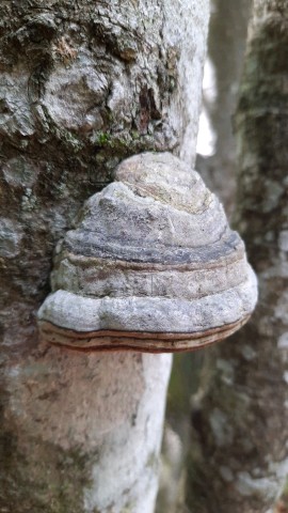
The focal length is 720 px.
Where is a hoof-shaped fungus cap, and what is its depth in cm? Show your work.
Location: (149, 266)
Edges: (43, 337), (224, 215)
Size in pixels = sqrt((224 - 43)**2 + (337 - 215)**2) = 218 px
Actual size ~ 15.0 cm
Distance from the camera = focal length * actual size / size in pixels = 720 * 15.0 / 218 = 49.5 cm
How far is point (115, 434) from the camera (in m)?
0.61
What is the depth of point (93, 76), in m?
0.50
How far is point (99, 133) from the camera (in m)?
0.51
